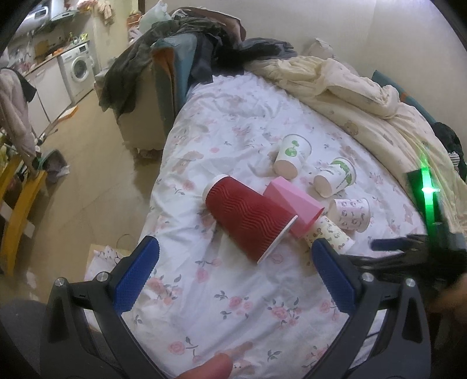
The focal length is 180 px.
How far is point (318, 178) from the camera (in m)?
0.337
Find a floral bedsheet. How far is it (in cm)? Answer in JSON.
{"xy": [205, 300], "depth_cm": 19.9}
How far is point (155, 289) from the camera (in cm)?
18.9
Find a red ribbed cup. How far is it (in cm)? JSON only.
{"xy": [256, 223], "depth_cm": 21.7}
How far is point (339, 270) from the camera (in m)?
0.072
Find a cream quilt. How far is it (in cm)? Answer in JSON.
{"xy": [370, 112], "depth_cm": 48.0}
